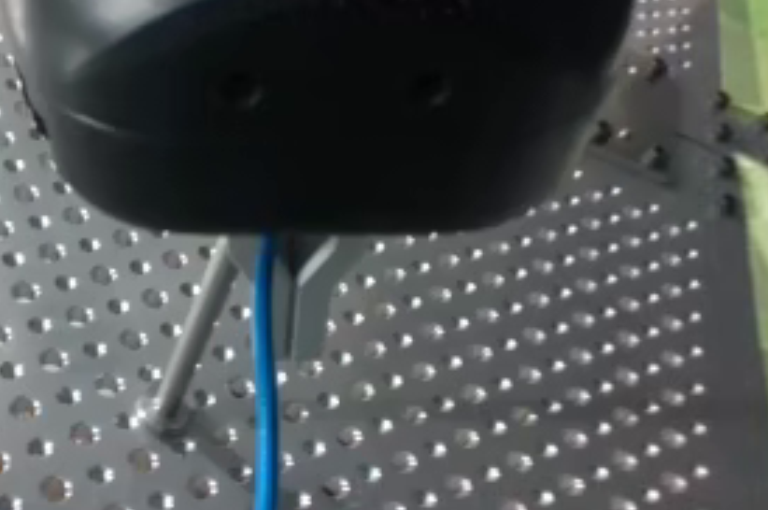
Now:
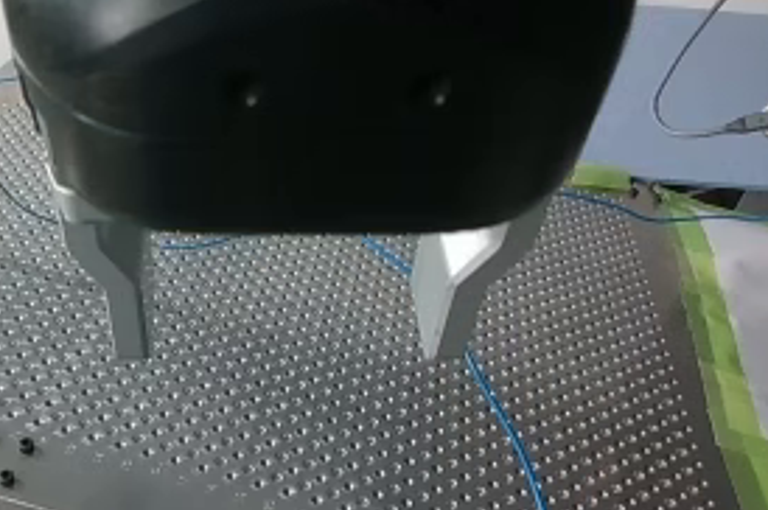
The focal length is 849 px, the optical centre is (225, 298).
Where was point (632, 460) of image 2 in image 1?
out of view
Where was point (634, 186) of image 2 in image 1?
out of view
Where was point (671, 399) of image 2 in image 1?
out of view
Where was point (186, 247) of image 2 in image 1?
out of view
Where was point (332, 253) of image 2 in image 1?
out of view
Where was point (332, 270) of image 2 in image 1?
out of view
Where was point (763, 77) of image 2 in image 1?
out of view
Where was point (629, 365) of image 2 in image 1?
out of view
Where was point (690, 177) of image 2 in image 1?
out of view
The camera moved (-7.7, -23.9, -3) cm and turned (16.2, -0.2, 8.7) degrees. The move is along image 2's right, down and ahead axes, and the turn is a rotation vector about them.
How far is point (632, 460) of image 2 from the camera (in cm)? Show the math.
Same point in image 1: out of view, so can't triangulate
Estimated depth ≈ 65.1 cm
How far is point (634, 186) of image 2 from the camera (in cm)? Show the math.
Same point in image 1: out of view, so can't triangulate
Estimated depth ≈ 104.9 cm
